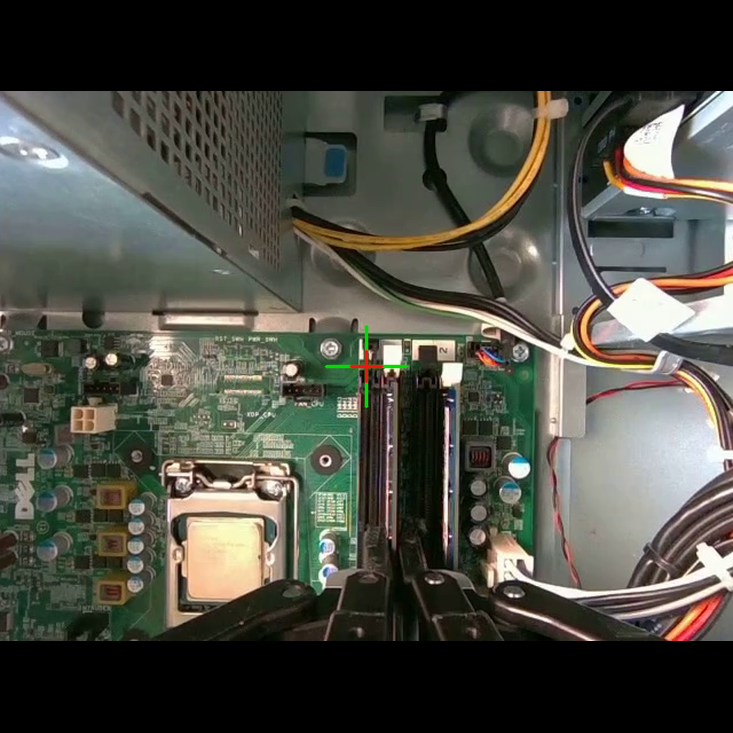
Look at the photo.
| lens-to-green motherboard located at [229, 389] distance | 17.7 centimeters |
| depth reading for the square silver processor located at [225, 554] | 17.2 centimeters |
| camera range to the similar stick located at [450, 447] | 15.0 centimeters |
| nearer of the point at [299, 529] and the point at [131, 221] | The point at [131, 221] |
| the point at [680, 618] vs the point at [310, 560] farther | The point at [310, 560] |
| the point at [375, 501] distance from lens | 15.7 centimeters |
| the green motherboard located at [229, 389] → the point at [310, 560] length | 7.3 centimeters |
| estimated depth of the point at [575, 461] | 18.4 centimeters |
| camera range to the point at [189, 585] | 17.2 centimeters |
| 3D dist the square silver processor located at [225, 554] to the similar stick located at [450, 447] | 9.5 centimeters |
